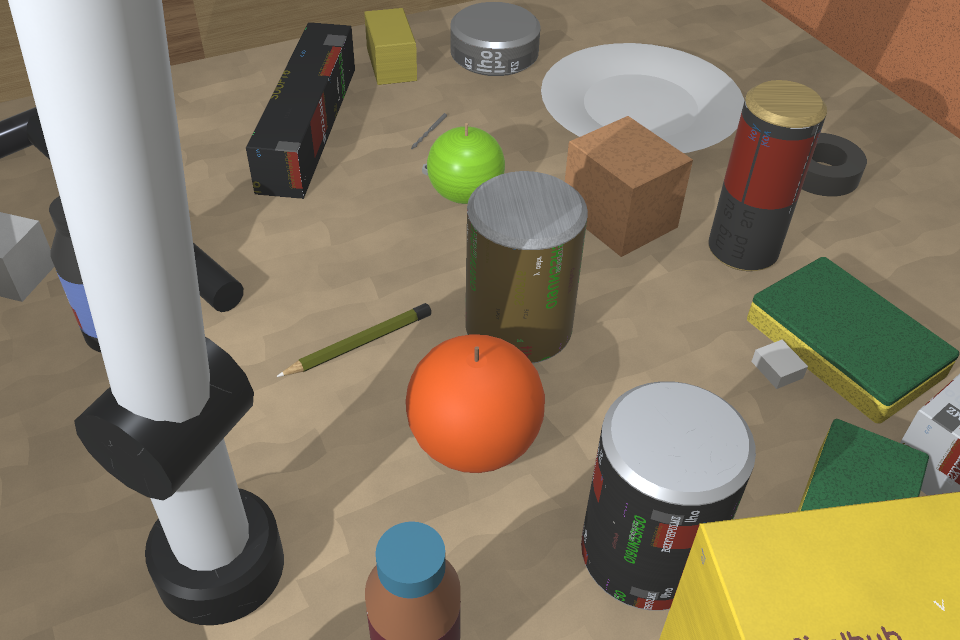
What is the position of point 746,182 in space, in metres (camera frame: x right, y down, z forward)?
(0.183, -0.094, 0.642)

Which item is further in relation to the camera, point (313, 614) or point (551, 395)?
point (551, 395)

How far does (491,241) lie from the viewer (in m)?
0.554

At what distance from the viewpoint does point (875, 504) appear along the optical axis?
29.0 cm

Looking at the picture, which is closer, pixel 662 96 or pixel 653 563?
pixel 653 563

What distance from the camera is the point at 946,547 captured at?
0.919ft

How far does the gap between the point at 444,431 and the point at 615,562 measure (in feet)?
0.379

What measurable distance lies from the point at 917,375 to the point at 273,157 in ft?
1.576

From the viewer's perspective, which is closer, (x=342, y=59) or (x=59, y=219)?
(x=59, y=219)

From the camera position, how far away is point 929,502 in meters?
0.291

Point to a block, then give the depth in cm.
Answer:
(779, 364), 61.6 cm

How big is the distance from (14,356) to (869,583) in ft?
1.809

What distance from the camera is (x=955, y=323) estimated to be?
0.663 meters

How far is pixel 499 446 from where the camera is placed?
522 mm

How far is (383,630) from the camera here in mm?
417

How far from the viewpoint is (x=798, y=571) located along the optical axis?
10.77 inches

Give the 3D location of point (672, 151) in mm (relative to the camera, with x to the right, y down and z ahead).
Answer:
(141, -124, 688)

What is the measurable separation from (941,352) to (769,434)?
5.10 inches
